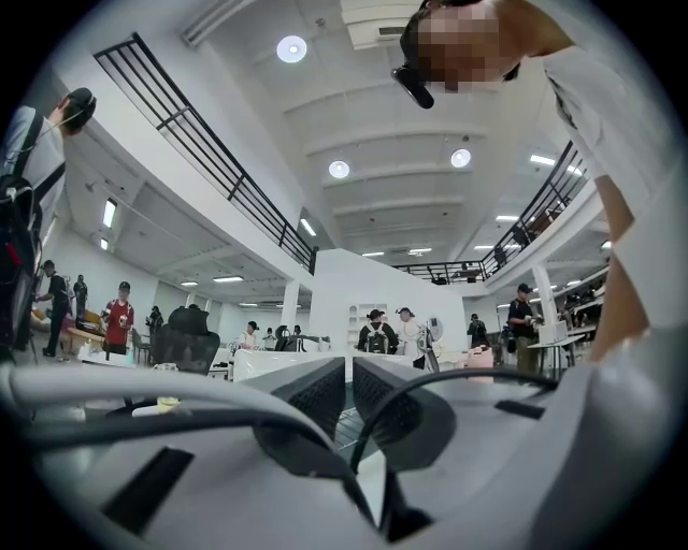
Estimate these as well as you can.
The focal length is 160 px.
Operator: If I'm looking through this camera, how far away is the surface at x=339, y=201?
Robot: 20.5 ft.
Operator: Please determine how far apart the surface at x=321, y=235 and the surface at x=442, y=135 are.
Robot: 18.8 ft.
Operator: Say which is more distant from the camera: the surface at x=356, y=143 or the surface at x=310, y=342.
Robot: The surface at x=356, y=143.
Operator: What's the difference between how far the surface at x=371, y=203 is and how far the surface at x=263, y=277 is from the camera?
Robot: 6.2 ft.
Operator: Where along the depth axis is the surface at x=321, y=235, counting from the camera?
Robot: 22.5 ft.
